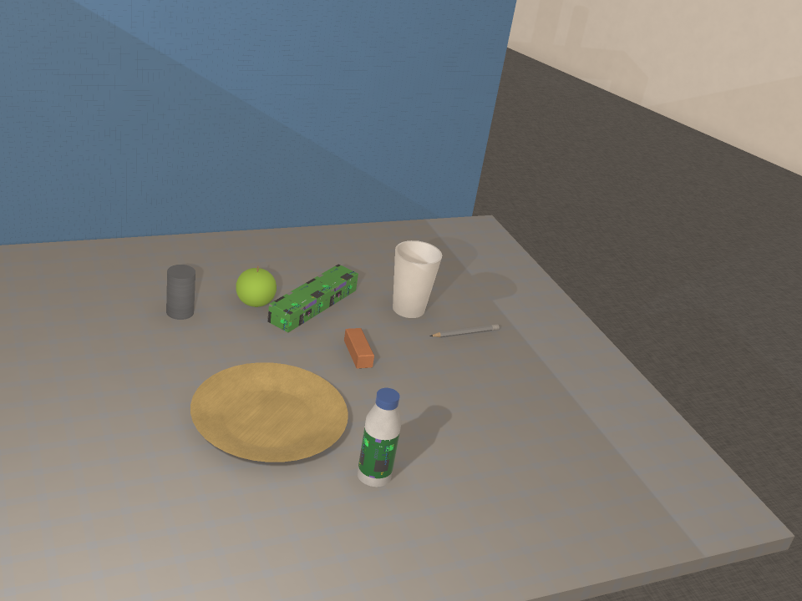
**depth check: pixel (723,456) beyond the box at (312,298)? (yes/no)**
yes

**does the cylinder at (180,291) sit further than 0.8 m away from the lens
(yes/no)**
yes

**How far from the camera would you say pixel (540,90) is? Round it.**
around 4.7 m

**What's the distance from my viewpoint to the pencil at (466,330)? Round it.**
around 1.7 m

